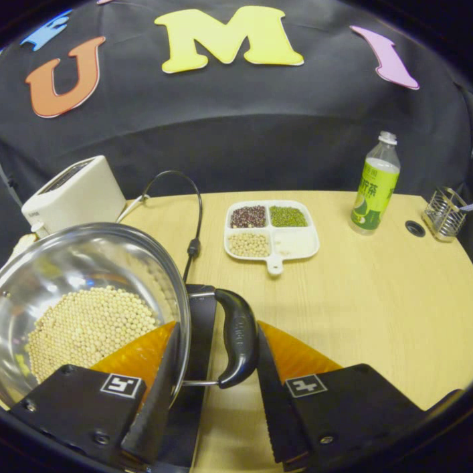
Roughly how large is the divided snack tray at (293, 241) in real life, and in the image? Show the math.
Actual size ≈ 16.4 cm
Opposite edges: (223, 237), (318, 237)
Size in the image = 318 − 223 = 95 px
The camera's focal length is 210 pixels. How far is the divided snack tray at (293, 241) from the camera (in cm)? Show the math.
Depth = focal length × actual size ÷ size in the image = 210 × 16.4 ÷ 95 = 36.3 cm
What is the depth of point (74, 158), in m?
0.512
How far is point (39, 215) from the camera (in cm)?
26.6
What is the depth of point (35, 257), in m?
0.202
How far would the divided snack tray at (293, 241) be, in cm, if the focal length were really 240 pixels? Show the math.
Depth = focal length × actual size ÷ size in the image = 240 × 16.4 ÷ 95 = 41.4 cm
